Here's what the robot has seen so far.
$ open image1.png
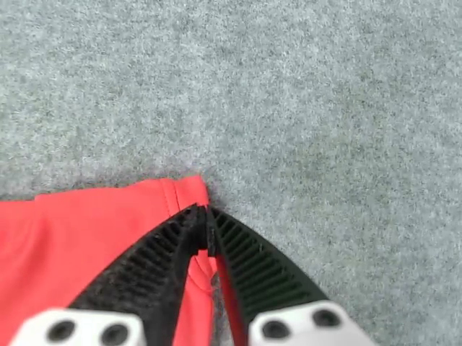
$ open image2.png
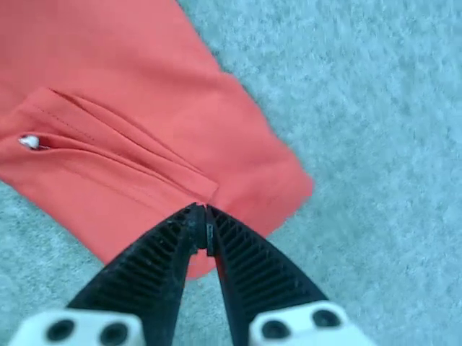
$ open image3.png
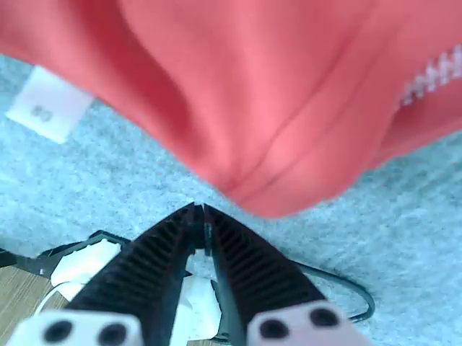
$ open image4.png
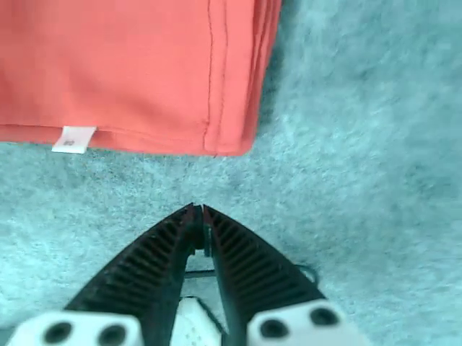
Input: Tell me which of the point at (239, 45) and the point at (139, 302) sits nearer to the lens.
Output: The point at (139, 302).
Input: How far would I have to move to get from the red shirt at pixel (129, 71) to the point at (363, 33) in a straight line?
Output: 10.9 cm.
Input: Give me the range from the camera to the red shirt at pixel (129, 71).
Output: 15.9 cm.
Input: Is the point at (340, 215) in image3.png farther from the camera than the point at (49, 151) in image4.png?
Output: No.
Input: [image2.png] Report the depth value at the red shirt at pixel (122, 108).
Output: 18.5 cm.
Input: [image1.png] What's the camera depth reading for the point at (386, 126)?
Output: 22.8 cm.
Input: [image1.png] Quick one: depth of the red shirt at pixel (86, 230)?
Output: 18.5 cm.
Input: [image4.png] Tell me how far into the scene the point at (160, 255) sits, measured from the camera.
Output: 10.1 cm.
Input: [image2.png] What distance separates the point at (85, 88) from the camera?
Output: 17.9 cm.
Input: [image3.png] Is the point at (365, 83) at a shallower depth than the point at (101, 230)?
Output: Yes.
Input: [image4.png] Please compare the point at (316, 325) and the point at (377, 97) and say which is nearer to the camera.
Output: The point at (316, 325).
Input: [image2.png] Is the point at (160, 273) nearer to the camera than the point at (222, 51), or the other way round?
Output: The point at (160, 273).
